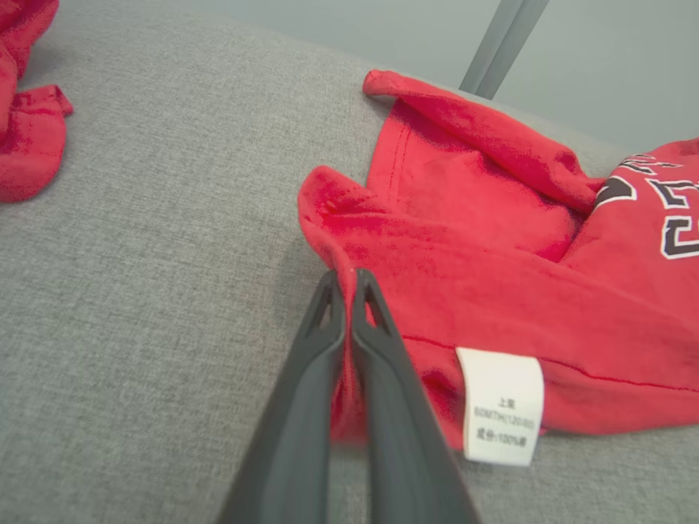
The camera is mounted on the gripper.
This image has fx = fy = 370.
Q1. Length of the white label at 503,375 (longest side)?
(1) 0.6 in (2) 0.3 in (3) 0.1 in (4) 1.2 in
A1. 4

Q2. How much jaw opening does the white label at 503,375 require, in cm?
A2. 2.2 cm

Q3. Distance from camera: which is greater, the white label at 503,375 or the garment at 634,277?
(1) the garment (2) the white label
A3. 1

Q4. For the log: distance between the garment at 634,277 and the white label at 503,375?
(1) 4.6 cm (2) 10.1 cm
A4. 2

